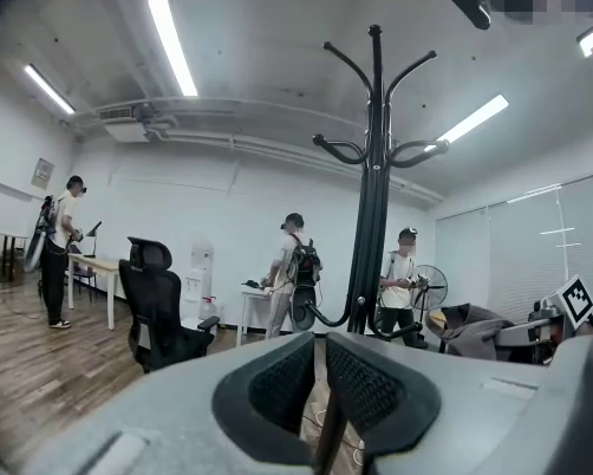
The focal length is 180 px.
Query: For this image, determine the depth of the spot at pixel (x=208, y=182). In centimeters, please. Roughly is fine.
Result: 294 centimeters
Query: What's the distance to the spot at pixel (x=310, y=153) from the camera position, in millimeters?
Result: 2640 millimeters
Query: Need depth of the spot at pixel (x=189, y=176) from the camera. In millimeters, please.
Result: 2913 millimeters
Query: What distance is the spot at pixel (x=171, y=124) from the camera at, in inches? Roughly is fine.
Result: 99 inches
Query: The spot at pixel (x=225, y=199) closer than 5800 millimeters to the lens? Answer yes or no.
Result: yes
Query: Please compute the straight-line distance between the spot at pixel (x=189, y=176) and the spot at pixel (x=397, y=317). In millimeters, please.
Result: 3846 millimeters
